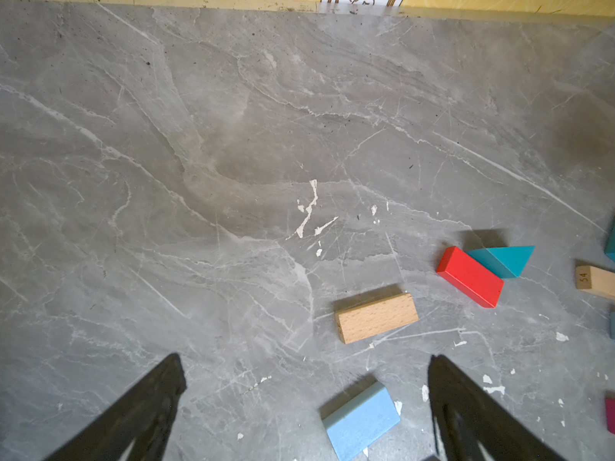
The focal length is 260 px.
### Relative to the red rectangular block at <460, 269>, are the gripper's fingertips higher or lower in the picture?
Lower

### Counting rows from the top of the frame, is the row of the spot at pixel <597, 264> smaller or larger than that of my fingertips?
Smaller

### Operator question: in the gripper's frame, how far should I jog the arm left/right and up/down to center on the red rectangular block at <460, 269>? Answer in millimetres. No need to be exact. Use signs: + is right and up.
157, -64

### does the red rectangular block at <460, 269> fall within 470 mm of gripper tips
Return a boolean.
True

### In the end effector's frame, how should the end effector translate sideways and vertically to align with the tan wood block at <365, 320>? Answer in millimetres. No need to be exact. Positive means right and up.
58, -88

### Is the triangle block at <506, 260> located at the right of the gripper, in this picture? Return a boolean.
True

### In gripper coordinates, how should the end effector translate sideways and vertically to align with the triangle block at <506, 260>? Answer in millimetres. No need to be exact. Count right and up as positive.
197, -52

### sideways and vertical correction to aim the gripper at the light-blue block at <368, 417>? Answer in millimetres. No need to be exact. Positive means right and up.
55, -140

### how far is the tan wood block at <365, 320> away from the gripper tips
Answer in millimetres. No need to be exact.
150

